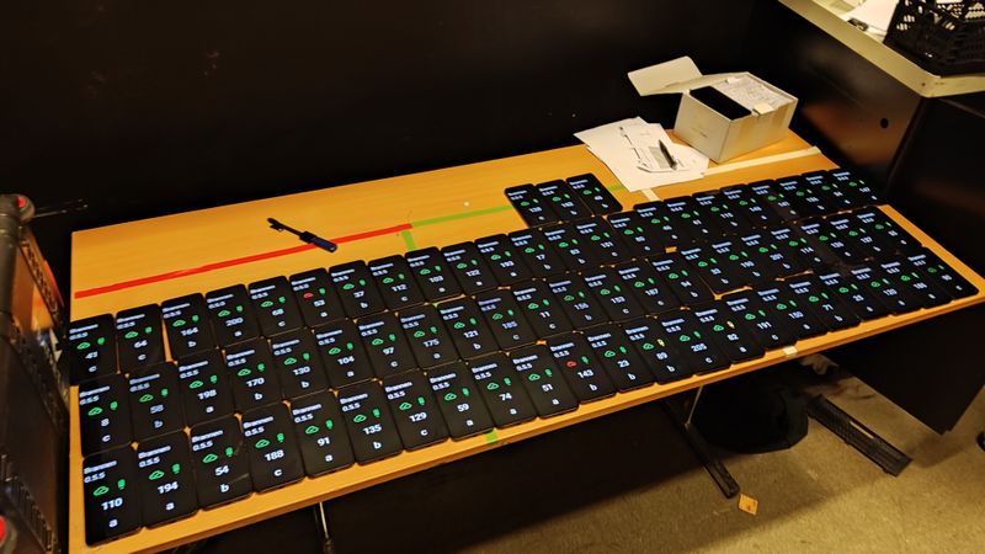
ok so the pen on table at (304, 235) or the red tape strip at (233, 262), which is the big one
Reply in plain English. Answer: The red tape strip is the bigger object.
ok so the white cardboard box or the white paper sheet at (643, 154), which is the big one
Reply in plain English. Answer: The white cardboard box is the bigger object.
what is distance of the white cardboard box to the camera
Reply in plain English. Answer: Roughly 2.09 meters.
